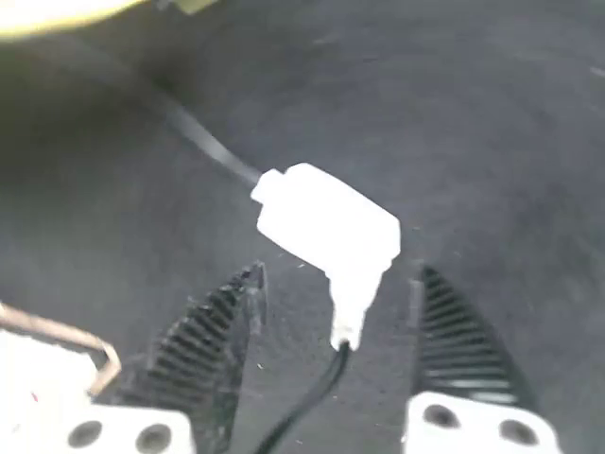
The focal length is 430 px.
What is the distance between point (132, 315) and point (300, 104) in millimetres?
134

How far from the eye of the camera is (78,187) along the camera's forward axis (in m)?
0.184

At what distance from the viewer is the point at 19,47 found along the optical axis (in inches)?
6.26

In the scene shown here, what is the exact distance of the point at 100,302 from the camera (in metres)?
0.212

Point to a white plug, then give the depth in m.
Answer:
(326,228), 0.183 m

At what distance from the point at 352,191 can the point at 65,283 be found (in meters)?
0.144

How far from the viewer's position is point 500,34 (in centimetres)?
15.2

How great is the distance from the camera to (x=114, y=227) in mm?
192

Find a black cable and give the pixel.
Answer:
(317, 388)

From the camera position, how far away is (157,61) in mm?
160

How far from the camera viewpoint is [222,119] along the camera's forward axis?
0.553 feet

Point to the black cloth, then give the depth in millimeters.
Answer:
(492, 124), 166 millimeters

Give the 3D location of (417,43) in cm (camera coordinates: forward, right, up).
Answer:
(15.4, 4.3, 6.3)

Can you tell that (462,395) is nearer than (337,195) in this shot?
Yes

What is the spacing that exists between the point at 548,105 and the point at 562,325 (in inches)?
4.38

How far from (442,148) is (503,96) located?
0.091ft

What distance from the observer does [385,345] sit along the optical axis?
8.59 inches

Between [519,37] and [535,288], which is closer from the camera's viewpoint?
[519,37]

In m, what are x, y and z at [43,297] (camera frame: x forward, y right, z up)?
(0.212, -0.125, -0.038)

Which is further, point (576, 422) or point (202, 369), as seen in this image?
point (576, 422)
